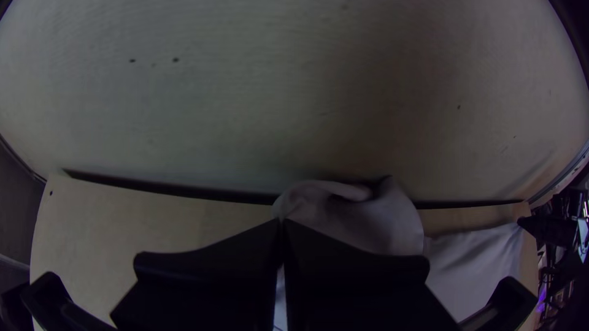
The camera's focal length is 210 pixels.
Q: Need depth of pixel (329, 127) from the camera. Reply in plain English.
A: Estimated at 14.1 centimetres.
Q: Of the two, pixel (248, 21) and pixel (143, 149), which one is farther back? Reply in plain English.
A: Pixel (143, 149), by depth.
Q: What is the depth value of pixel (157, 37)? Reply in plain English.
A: Around 8.0 centimetres.
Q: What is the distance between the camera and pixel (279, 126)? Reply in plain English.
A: About 14.1 centimetres.
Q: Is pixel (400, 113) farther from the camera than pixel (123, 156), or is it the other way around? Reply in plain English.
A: My answer is pixel (123, 156).
